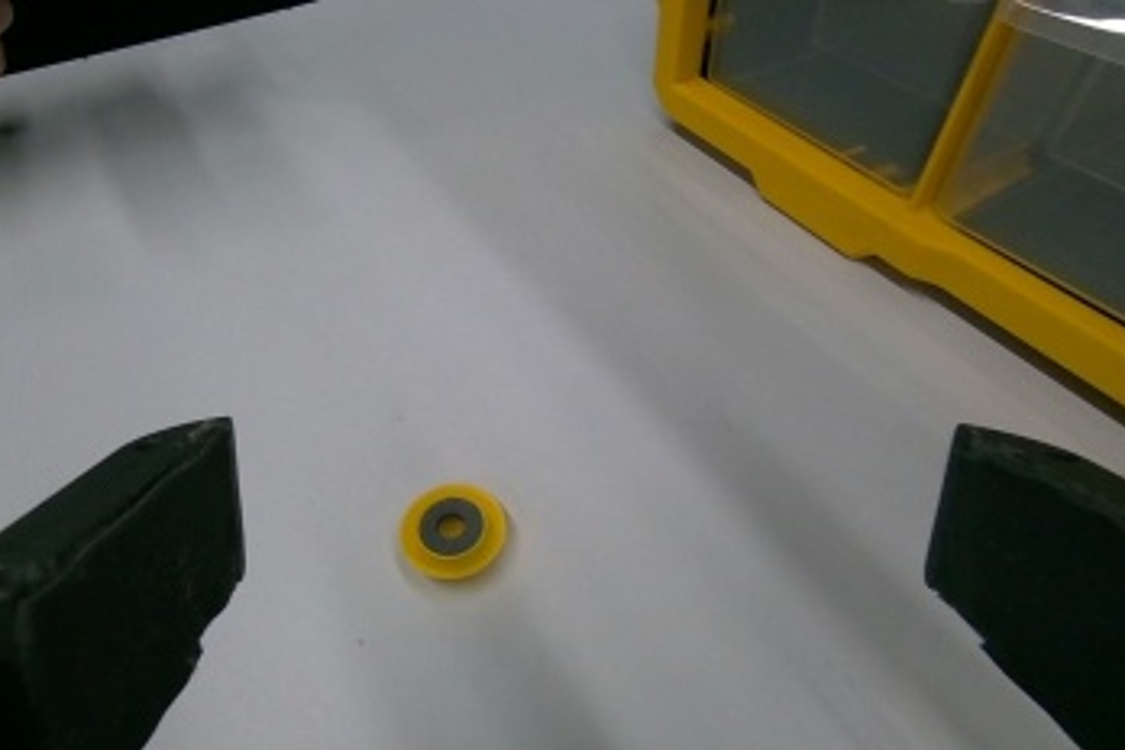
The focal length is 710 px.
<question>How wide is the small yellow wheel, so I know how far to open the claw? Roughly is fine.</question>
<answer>29 mm.</answer>
